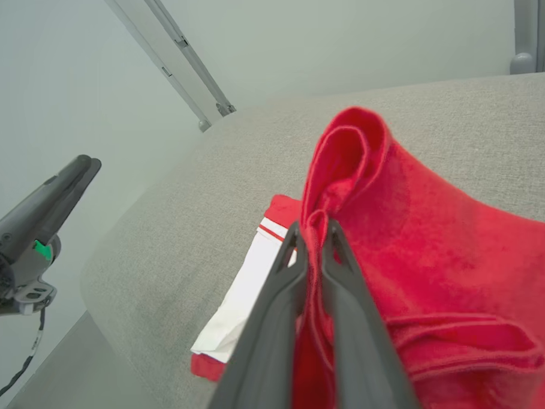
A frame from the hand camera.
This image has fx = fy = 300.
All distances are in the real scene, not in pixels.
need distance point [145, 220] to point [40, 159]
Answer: Between point [145, 220] and point [40, 159], the distance is 20.1 in.
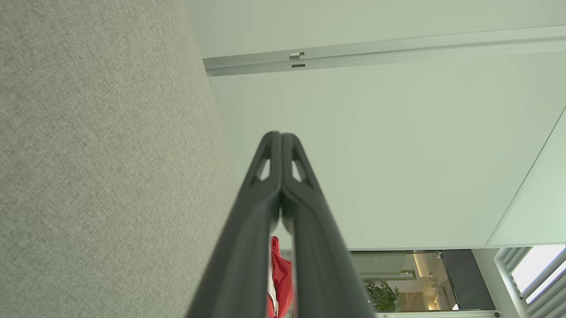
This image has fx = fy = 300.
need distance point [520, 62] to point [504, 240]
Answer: Between point [520, 62] and point [504, 240], the distance is 34.0 in.
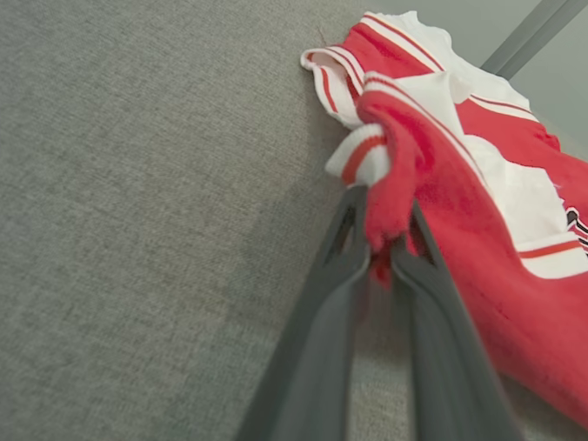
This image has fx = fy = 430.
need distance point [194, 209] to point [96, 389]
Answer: Between point [194, 209] and point [96, 389], the distance is 2.2 in.
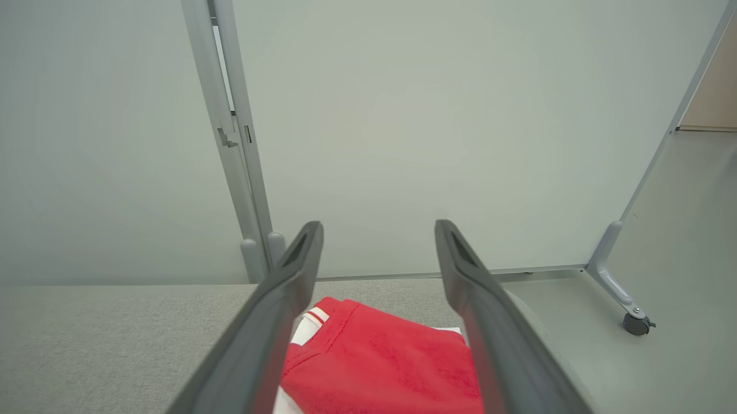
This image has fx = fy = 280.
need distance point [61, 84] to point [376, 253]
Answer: Between point [61, 84] and point [376, 253], the distance is 27.3 in.
